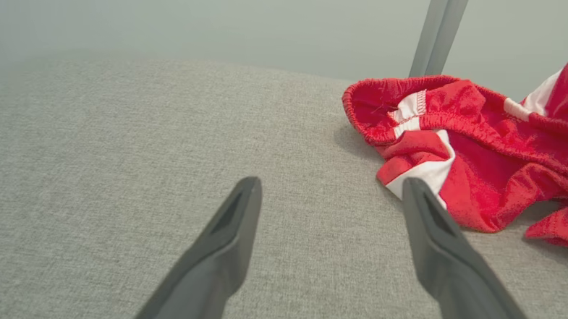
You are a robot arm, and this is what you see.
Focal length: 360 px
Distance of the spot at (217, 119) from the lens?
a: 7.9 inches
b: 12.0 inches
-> b
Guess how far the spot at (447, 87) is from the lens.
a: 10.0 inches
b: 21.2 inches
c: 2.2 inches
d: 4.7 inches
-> a
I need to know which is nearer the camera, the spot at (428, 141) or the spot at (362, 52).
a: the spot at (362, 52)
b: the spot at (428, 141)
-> b
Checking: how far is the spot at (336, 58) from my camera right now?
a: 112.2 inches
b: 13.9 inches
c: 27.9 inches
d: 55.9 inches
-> c
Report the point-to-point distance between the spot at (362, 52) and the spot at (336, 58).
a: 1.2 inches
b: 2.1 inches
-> b
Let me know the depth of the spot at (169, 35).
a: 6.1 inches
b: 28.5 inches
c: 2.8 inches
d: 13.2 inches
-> b
